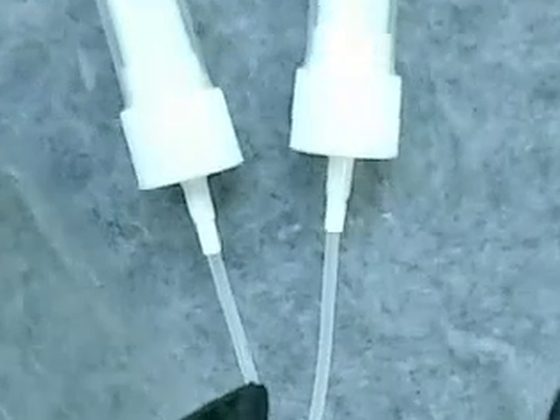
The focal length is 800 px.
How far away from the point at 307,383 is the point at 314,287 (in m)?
0.025

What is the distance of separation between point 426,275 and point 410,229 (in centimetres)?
1.2

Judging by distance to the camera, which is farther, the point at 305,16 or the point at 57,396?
the point at 57,396

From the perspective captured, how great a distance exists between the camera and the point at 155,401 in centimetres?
19.8

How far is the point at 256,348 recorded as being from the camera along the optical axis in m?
0.193

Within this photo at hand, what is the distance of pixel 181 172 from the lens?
0.165 meters

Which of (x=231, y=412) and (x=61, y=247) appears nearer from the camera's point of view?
(x=231, y=412)

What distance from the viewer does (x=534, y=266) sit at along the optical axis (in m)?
0.183

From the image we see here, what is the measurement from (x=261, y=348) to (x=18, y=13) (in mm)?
93

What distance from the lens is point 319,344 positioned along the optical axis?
7.53 inches

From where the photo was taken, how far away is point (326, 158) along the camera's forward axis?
0.183 metres

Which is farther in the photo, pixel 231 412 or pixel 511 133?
pixel 511 133

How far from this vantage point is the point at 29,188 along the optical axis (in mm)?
190

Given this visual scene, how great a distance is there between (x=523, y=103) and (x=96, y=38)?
9.6 cm

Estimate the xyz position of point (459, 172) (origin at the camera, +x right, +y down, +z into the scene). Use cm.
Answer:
(4.1, -0.8, 18.0)

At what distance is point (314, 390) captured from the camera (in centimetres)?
19.4

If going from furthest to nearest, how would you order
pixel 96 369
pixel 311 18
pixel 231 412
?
pixel 96 369, pixel 311 18, pixel 231 412

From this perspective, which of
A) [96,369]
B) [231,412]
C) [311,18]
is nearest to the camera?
[231,412]

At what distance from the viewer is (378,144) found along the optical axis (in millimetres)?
159

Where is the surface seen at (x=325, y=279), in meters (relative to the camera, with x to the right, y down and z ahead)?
(0.011, 0.016, 0.188)

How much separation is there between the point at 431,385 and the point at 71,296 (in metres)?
0.090

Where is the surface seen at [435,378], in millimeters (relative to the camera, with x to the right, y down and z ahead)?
(38, 41, 190)
